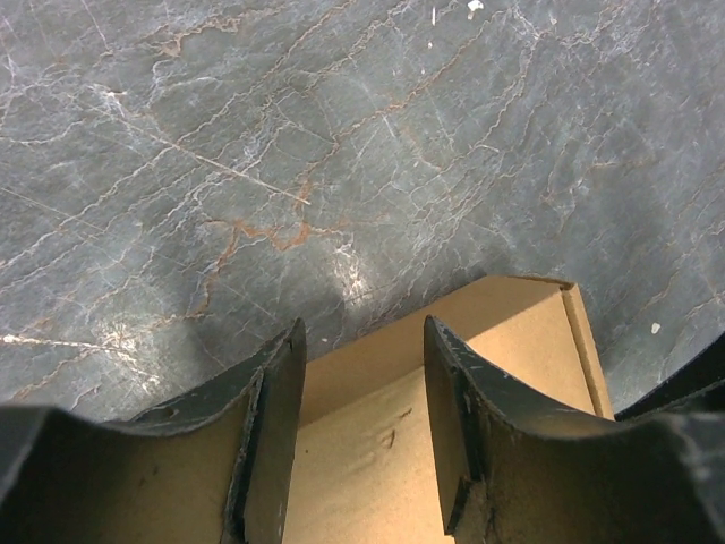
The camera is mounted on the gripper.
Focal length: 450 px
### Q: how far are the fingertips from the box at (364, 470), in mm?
44

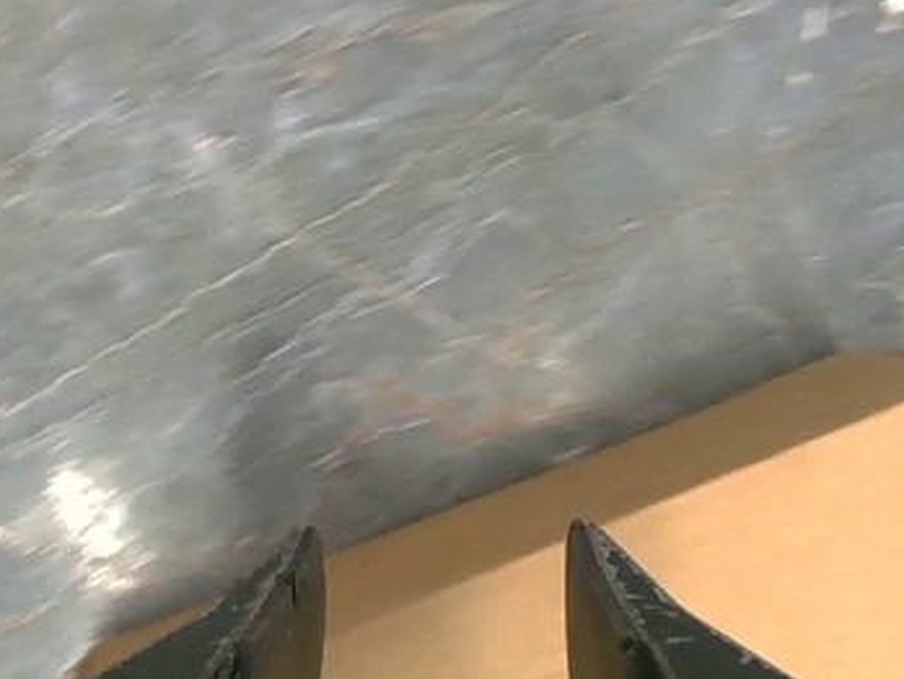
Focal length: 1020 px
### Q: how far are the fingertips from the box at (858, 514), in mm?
83

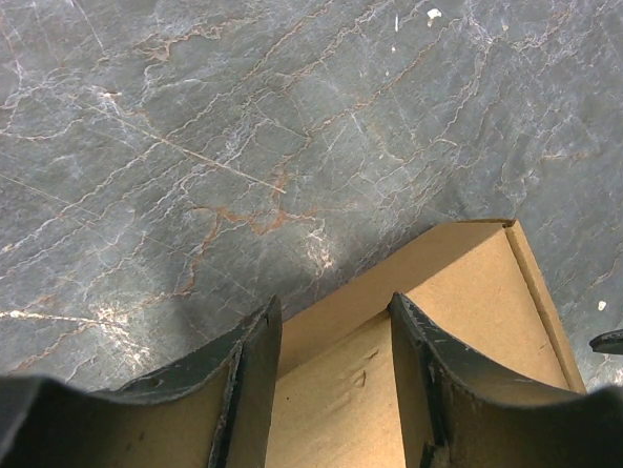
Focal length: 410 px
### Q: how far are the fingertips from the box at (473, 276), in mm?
57

